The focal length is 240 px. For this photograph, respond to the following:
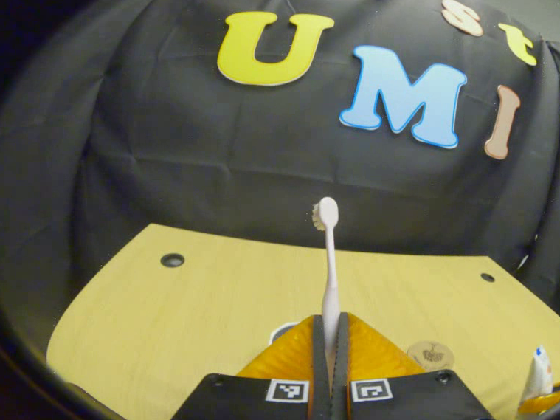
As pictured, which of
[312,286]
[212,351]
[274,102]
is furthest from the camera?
[274,102]

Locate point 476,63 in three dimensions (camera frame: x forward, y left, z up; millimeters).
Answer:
(429, -612, 581)

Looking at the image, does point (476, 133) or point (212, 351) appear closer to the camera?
point (212, 351)

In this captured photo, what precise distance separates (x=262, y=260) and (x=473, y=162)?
0.727 metres

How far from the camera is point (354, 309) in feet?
1.288

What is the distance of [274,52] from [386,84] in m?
0.354

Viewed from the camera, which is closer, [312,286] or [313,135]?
[312,286]

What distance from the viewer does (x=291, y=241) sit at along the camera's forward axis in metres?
0.776

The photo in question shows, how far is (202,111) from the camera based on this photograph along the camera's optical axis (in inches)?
25.22

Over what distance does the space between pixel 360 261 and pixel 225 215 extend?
0.447m

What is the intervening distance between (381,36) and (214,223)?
2.855ft

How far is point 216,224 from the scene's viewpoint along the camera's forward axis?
773 mm

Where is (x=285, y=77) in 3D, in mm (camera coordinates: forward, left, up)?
(587, 3, 431)

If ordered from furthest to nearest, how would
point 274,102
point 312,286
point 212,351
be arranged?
point 274,102 > point 312,286 > point 212,351

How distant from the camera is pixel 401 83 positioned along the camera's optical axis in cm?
54.2

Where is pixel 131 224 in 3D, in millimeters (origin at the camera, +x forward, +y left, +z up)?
(777, 574, -56)

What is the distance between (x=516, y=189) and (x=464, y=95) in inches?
16.26

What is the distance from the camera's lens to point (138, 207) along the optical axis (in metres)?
0.756

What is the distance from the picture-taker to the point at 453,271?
533mm

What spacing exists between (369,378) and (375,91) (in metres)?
0.727

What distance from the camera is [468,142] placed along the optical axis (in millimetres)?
546

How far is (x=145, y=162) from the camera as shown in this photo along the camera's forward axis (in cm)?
69.9
